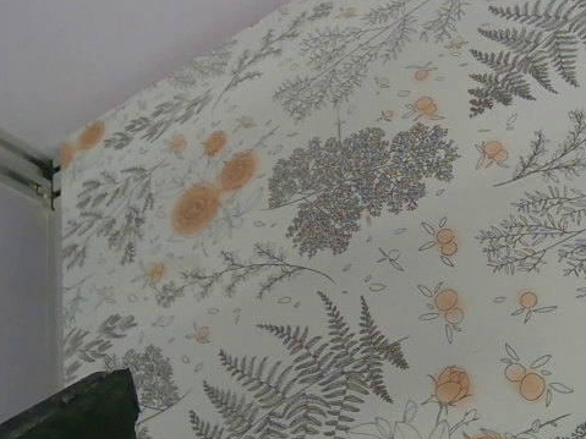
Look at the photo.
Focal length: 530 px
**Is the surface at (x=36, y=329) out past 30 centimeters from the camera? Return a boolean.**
True

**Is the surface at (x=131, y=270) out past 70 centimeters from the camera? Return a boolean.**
False

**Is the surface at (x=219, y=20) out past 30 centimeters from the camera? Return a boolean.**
True

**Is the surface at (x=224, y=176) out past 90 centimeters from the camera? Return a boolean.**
False

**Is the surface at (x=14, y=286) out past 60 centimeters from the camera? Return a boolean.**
False

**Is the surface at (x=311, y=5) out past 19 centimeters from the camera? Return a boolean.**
True

